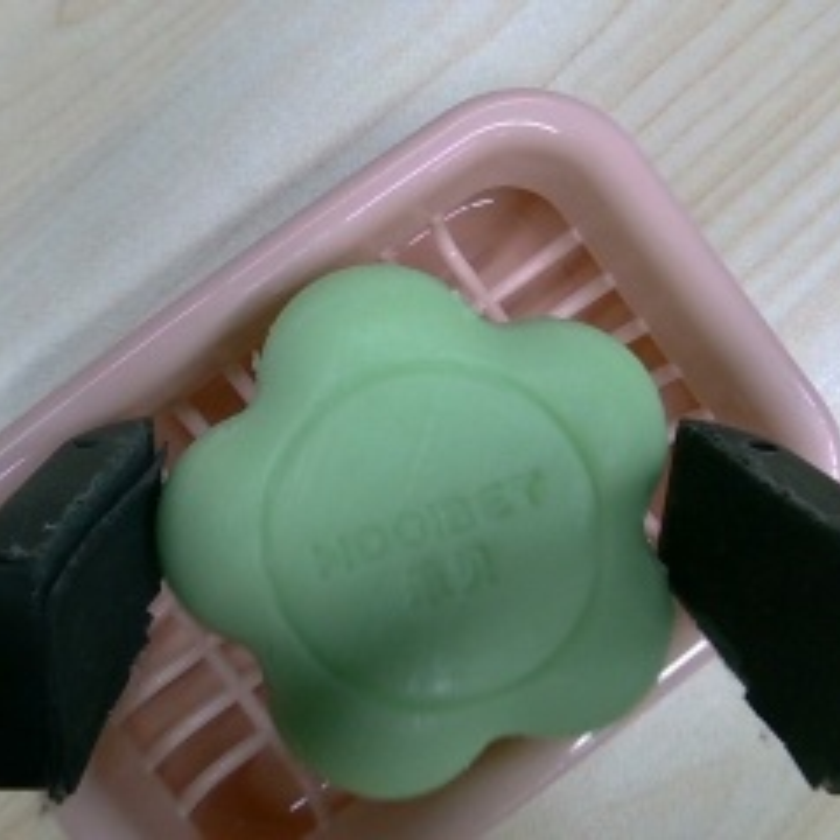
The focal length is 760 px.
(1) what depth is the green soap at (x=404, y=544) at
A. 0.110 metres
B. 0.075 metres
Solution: B
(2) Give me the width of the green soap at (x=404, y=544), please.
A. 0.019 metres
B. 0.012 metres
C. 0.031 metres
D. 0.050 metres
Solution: D
